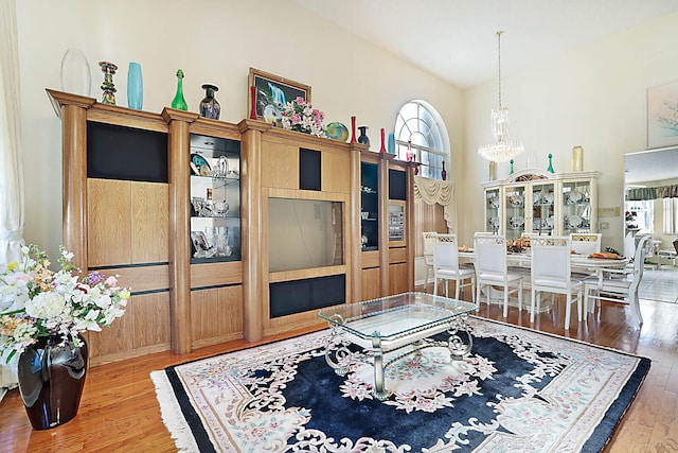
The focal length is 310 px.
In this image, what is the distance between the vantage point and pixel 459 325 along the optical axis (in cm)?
259

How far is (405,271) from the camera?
4.46m

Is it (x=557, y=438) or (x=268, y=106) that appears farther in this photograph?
(x=268, y=106)

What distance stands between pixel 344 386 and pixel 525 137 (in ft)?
18.9

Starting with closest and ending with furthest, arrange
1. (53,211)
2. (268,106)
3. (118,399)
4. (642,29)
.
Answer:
(118,399) < (53,211) < (268,106) < (642,29)

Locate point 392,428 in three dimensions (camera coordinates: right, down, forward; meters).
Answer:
(0.28, 1.07, 1.66)

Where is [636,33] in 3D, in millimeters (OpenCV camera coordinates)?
(4450, -2887, 4680)

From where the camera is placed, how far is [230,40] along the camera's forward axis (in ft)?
11.5

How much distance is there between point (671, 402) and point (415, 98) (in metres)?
5.13

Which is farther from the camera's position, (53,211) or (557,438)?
(53,211)

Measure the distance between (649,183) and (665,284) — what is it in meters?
1.44

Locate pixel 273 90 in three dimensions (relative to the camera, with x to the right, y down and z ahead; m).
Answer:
(-0.79, -1.65, 3.80)

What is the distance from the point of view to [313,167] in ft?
11.3

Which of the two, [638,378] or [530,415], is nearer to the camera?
[530,415]

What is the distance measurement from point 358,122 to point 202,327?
3.54 meters

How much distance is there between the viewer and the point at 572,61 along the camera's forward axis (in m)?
5.26

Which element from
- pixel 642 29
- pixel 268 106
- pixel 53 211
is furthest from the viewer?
pixel 642 29

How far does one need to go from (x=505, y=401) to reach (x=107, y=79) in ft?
12.2

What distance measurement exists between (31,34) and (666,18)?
295 inches

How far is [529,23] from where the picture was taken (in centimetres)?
446

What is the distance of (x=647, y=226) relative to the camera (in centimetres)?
448

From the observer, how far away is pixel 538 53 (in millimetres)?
5297

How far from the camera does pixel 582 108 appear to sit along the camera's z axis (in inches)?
204
